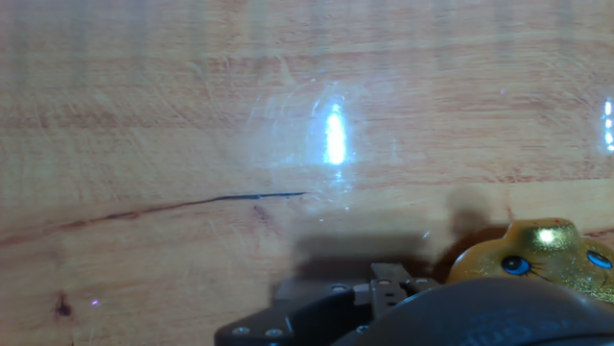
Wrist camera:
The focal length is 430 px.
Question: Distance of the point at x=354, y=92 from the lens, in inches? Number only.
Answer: 12.7

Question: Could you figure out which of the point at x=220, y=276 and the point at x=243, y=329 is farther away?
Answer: point at x=220, y=276

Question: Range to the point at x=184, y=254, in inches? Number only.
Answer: 12.7

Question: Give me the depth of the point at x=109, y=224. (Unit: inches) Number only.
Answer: 12.7

